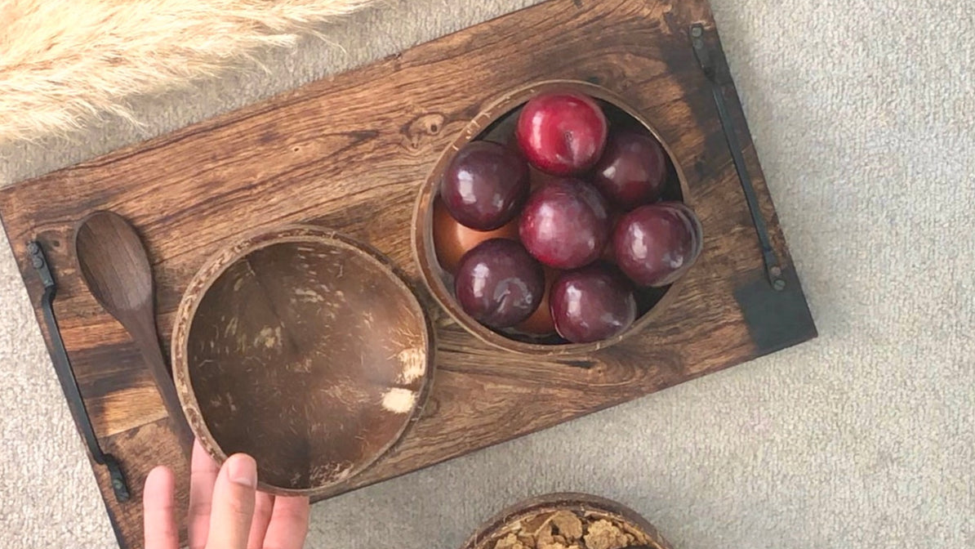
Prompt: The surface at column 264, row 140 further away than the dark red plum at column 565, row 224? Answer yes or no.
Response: Yes

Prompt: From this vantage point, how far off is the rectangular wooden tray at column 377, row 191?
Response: 73 centimeters, roughly.

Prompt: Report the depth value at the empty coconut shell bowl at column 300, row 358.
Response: About 70 centimeters from the camera.

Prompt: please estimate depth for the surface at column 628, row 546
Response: Its depth is about 74 centimeters.

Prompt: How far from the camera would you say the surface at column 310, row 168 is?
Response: About 73 centimeters from the camera.

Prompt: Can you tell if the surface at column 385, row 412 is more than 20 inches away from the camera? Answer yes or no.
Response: Yes

